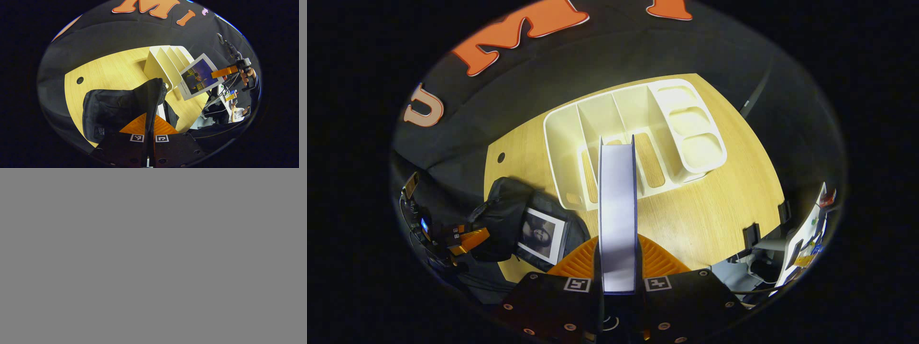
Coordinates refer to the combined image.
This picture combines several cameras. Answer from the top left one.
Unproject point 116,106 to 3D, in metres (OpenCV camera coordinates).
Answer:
(-0.145, 0.108, 0.306)

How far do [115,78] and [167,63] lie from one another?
0.318 m

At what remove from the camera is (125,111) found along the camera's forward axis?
30.6 centimetres

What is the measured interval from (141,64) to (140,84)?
186 mm

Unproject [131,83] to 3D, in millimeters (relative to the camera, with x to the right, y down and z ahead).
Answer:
(-104, -16, 423)

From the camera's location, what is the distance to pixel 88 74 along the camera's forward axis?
0.375 m

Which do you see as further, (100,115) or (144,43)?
(144,43)

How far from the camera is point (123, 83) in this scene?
1.350 feet

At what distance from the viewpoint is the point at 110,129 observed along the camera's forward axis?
238 millimetres

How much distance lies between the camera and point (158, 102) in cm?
12.3

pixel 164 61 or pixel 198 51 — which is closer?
pixel 164 61

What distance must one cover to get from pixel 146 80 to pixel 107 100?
0.257 m

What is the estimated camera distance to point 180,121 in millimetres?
373

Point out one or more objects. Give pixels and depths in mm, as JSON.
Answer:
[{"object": "black fabric schoolbag", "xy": [112, 109], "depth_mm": 294}]

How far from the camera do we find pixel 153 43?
628 millimetres

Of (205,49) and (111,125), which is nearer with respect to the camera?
(111,125)

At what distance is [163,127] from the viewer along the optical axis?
3.50 inches

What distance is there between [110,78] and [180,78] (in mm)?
399
